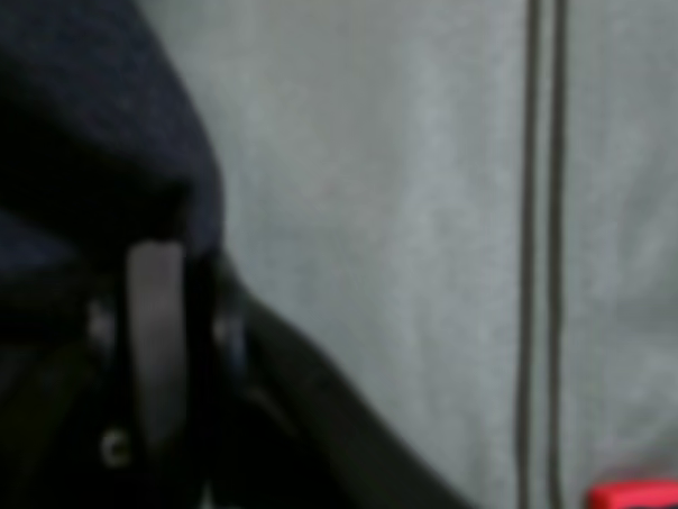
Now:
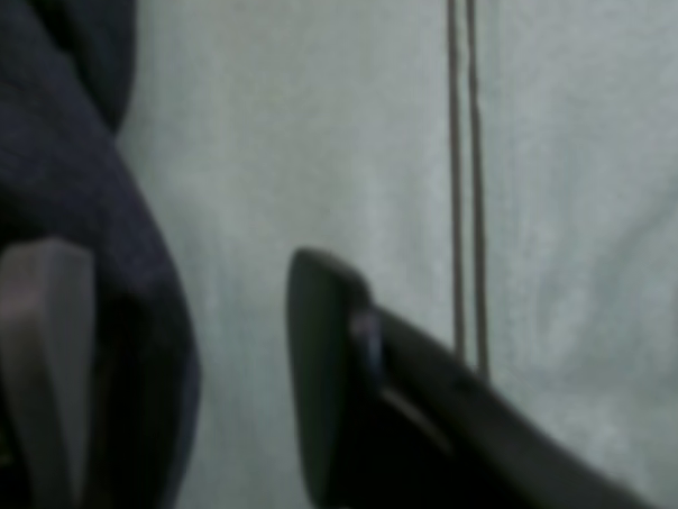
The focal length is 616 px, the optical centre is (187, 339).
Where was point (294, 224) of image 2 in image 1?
[335, 126]
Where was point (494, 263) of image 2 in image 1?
[573, 174]
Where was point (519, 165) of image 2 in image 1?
[606, 54]
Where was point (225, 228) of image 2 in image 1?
[252, 129]
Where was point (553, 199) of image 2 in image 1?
[645, 96]
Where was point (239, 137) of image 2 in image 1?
[270, 14]
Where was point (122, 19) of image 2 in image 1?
out of view
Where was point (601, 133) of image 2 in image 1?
out of view
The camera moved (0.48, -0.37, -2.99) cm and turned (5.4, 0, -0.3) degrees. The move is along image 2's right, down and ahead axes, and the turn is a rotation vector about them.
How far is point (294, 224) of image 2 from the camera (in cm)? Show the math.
Match in image 1: (335, 126)
Lens distortion: small
With the camera's turn undone = (335, 126) rotated by (-5.4, 0, 0.3) degrees = (332, 190)
Shift in x = 332 - 294 = 38 px
Pixels from centre = 332 - 187 = 145 px
Depth = (focal length * move right - pixels from centre * move ahead) / shift = (616 * 0.48 - 145 * (-2.99)) / 38 = (295.68 - (-433.55)) / 38 = 729.23 / 38 = 19.2 cm
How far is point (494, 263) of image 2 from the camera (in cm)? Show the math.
Match in image 1: (573, 174)
Lens distortion: small
With the camera's turn undone = (573, 174) rotated by (-5.4, 0, 0.3) degrees = (566, 237)
Shift in x = 566 - 494 = 72 px
Pixels from centre = 566 - 187 = 379 px
Depth = (focal length * move right - pixels from centre * move ahead) / shift = (616 * 0.48 - 379 * (-2.99)) / 72 = (295.68 - (-1133.21)) / 72 = 1428.89 / 72 = 19.8 cm
